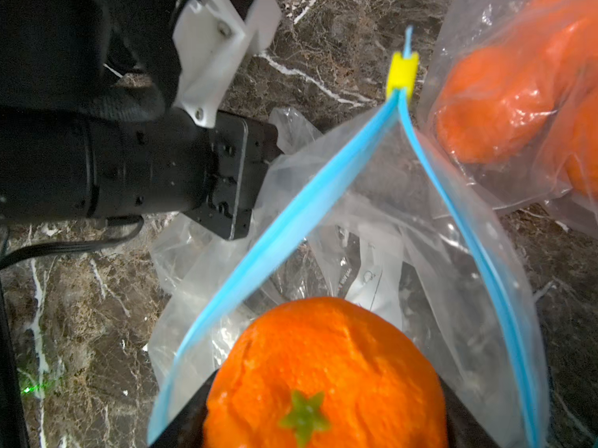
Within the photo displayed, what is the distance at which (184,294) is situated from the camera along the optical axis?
247 mm

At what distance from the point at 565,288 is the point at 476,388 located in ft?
0.287

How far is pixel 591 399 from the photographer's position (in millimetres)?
144

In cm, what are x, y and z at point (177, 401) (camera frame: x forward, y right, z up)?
(8.3, -3.7, -5.1)

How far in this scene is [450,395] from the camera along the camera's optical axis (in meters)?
0.079

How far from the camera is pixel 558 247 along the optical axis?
0.172 m

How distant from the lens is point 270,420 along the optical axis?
2.45 inches

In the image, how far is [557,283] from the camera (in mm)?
166

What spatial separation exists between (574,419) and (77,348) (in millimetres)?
396

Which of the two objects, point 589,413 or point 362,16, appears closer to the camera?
point 589,413

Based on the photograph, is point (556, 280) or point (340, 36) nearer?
point (556, 280)

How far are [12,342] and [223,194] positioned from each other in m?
0.311

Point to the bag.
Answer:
(447,249)

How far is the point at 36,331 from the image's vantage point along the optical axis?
287 millimetres

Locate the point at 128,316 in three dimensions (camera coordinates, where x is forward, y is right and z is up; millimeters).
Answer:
(261, -160, -82)

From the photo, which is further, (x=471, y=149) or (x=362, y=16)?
(x=362, y=16)

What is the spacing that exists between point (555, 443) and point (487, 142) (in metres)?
0.177

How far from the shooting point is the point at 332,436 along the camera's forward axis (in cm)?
6.0
